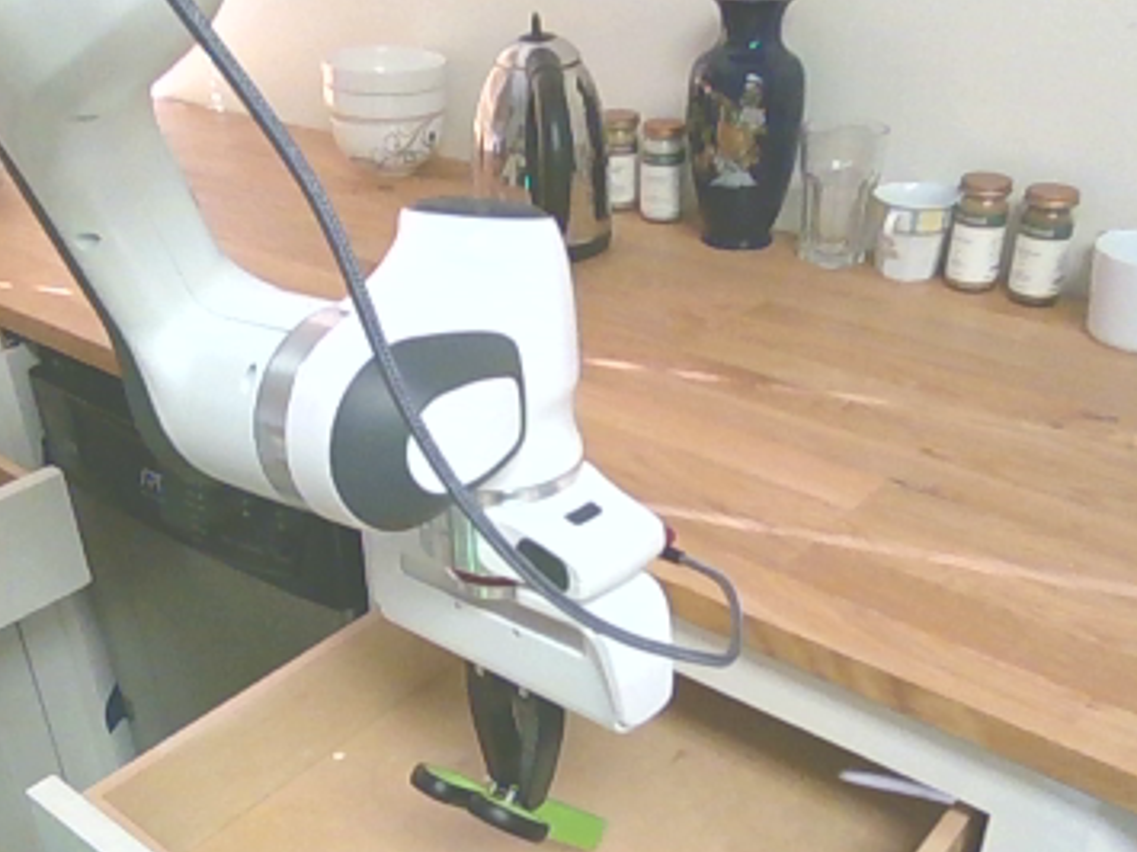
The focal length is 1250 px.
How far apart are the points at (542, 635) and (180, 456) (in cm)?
20.1
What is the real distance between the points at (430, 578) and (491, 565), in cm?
9.0
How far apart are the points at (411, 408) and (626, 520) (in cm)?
15.1
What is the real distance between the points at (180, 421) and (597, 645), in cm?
22.3
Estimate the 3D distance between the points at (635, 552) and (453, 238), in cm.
17.2
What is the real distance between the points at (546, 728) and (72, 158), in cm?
38.4
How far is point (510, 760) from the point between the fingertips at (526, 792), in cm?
2.6
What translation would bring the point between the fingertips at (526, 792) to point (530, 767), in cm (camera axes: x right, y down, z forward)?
0.2, -2.1, -3.2
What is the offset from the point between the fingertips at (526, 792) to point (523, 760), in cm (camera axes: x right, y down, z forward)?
-0.2, -2.4, -3.0
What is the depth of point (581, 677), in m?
0.634
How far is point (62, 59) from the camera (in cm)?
38.3
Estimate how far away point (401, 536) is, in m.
0.698
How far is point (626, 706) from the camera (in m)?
0.617
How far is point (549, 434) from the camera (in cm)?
60.5
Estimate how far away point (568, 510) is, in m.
0.614
